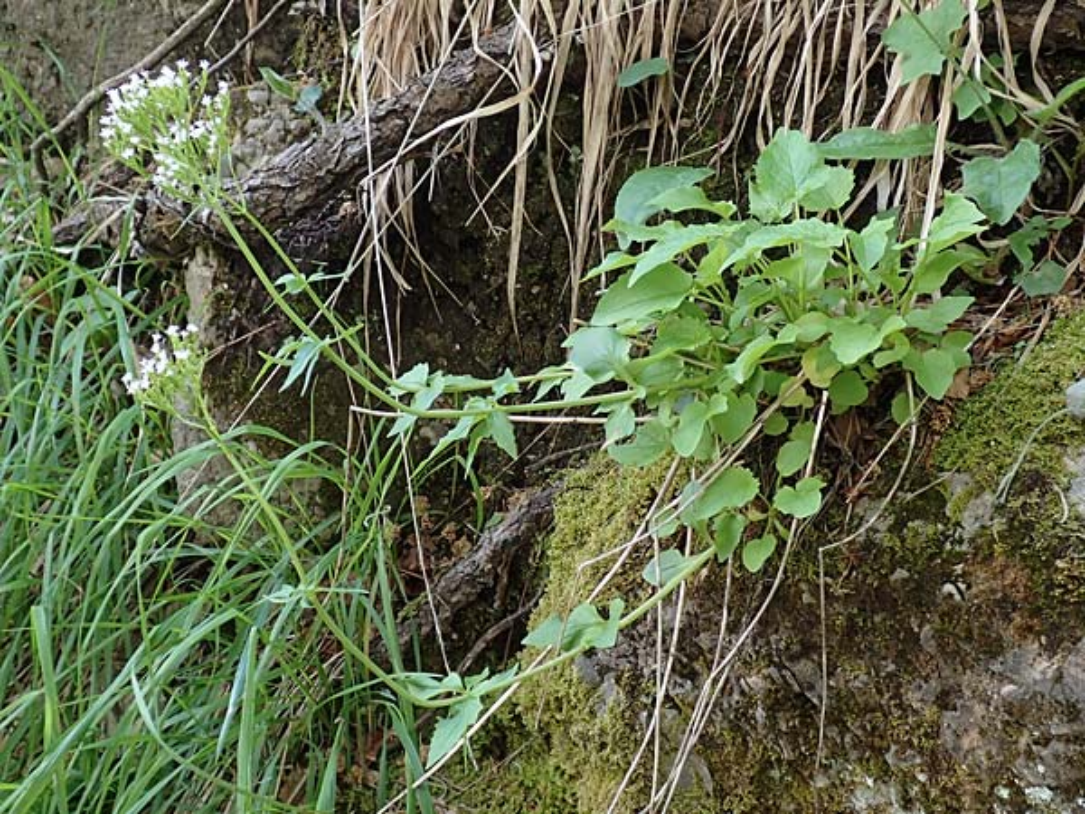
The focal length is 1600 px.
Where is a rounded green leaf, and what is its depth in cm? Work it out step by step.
Position in the image: (642, 295)
Opposite edges: (592, 317), (691, 277)
Size in the image = √((691 - 592)² + (317 - 277)²) = 107 px
Actual size ≈ 5.0 cm
Distance from the camera = focal length · actual size / size in the image = 1600 · 5.0 / 107 = 74.8 cm
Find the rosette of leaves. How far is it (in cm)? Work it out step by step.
Position in the image: (767, 315)
Opposite edges: (597, 409), (966, 199)
Size in the image = √((966 - 597)² + (409 - 199)²) = 425 px
Actual size ≈ 19.7 cm
Distance from the camera = focal length · actual size / size in the image = 1600 · 19.7 / 425 = 74.2 cm
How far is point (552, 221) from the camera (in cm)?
101.0
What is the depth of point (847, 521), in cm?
77.3
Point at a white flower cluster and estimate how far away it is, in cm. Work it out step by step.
Position in the image: (169, 127)
Opposite edges: (127, 82), (217, 178)
Size in the image = √((217 - 127)² + (178 - 82)²) = 132 px
Actual size ≈ 6.4 cm
Distance from the camera = focal length · actual size / size in the image = 1600 · 6.4 / 132 = 77.6 cm
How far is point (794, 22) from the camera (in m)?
0.89
